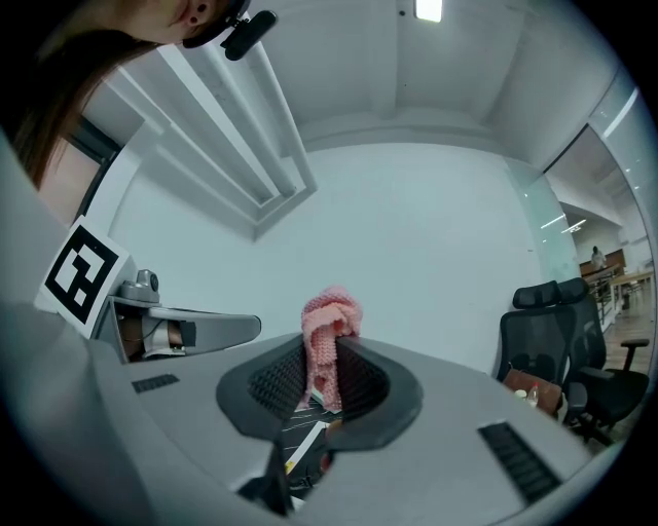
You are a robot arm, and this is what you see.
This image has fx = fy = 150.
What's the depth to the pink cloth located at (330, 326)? 92 millimetres
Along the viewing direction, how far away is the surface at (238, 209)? 1062 millimetres
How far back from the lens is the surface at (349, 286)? 965 millimetres
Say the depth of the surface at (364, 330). 876 millimetres
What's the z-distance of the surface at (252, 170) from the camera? 1019 millimetres
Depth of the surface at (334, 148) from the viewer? 1333 millimetres
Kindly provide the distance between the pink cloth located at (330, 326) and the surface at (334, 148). 1678 millimetres
